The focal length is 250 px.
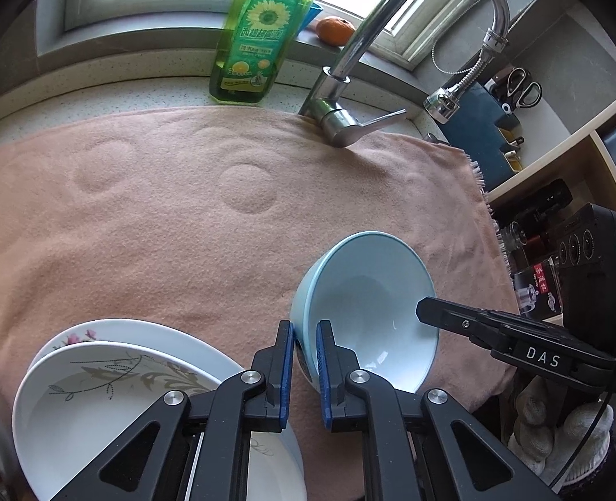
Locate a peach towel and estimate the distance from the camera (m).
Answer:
(166, 219), 0.170 m

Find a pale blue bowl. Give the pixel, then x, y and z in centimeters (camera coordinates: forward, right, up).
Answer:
[372,301], at (17.0, 4.5, -3.6)

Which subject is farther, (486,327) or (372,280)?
(372,280)

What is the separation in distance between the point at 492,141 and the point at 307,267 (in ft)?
1.64

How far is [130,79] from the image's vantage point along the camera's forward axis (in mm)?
246

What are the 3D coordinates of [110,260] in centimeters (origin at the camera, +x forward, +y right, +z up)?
(14.0, -14.1, -0.5)

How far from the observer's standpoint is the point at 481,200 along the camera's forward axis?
15.50 inches

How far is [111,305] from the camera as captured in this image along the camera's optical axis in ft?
0.43

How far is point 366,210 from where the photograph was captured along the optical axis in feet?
0.88

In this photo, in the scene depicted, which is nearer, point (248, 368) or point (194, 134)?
point (248, 368)

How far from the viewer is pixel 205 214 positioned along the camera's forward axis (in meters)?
0.19

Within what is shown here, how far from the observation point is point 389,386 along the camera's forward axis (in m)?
0.07

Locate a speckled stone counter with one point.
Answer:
(104, 92)

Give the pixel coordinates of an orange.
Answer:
(334, 30)

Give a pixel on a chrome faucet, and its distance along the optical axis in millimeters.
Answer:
(343,112), 263 millimeters

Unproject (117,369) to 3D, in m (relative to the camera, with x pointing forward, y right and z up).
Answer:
(0.092, -0.099, -0.060)

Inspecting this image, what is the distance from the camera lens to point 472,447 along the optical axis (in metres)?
0.04

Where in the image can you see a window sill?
(145, 43)

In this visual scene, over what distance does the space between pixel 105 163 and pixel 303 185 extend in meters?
0.19

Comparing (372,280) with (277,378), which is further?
(372,280)

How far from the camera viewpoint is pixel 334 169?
26.7cm

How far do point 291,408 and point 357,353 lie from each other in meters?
0.06

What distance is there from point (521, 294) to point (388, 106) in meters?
0.49
